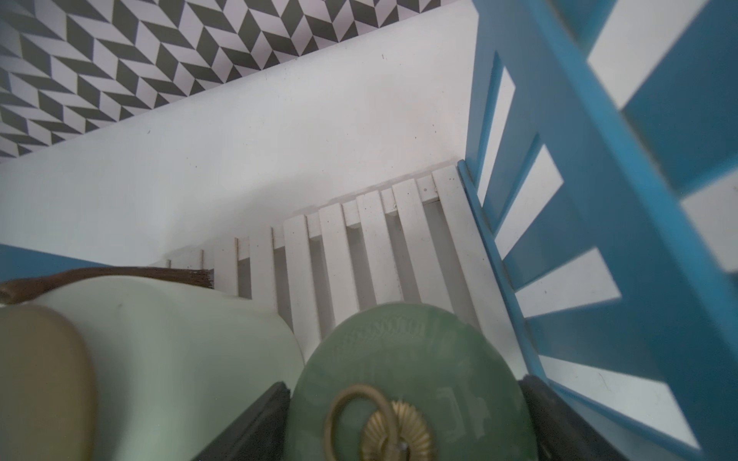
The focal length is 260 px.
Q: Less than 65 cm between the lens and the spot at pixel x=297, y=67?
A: yes
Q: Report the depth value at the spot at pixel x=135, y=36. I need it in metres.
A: 0.258 m
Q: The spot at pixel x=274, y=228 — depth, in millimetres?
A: 230 mm
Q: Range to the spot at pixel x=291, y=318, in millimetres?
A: 202 mm
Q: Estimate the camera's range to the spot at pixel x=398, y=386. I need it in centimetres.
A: 6.9 cm
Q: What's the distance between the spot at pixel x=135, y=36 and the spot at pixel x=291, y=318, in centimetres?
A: 30.9 cm
